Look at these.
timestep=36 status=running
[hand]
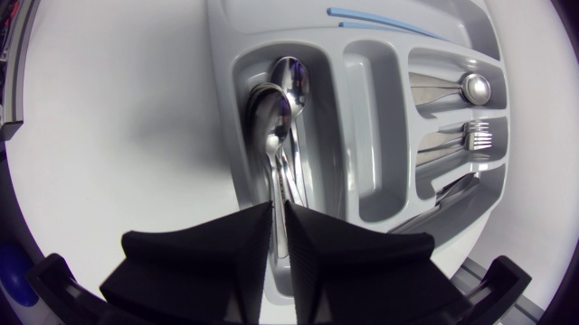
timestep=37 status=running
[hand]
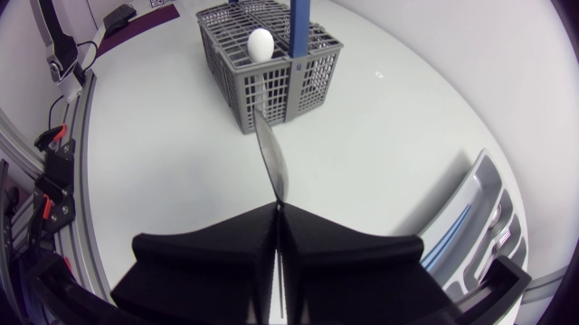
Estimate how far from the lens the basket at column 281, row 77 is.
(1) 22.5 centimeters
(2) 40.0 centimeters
1
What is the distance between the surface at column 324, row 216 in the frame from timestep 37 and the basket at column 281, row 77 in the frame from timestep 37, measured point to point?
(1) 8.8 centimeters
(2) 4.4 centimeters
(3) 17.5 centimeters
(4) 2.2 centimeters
3
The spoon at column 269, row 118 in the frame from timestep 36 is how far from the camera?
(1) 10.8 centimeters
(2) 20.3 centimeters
1
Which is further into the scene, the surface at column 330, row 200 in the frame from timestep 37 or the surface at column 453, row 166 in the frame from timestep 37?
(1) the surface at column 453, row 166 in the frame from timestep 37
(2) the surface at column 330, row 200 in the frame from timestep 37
1
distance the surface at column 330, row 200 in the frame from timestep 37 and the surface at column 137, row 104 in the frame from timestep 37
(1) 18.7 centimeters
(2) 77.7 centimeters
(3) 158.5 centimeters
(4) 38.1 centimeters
4
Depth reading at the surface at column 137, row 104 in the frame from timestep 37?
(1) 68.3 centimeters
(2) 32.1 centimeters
2
